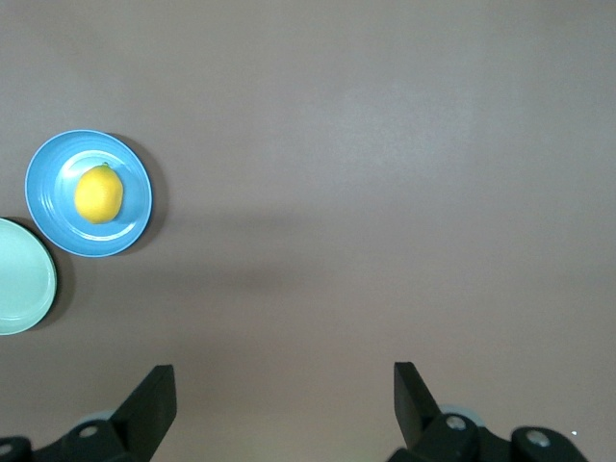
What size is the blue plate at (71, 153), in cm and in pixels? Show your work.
True size ≈ 19.6 cm
Edge pixels: (88, 130), (88, 256)
Apparent size = 256 − 130 = 126 px
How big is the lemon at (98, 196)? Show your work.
True size ≈ 7.7 cm
Edge pixels: (86, 171), (111, 220)
Apparent size = √((111 − 86)² + (220 − 171)²) = 55 px
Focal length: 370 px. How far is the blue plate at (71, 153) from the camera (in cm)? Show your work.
Depth = focal length × true size ÷ apparent size = 370 × 19.6 ÷ 126 = 57.6 cm
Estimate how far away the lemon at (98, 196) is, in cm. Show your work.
Depth = focal length × true size ÷ apparent size = 370 × 7.7 ÷ 55 = 51.8 cm
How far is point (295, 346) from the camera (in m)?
0.63
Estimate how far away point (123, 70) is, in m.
0.56
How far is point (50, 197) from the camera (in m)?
0.58
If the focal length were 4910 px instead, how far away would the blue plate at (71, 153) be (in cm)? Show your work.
Depth = focal length × true size ÷ apparent size = 4910 × 19.6 ÷ 126 = 763.8 cm
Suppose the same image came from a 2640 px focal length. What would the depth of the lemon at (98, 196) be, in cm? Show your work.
Depth = focal length × true size ÷ apparent size = 2640 × 7.7 ÷ 55 = 369.6 cm
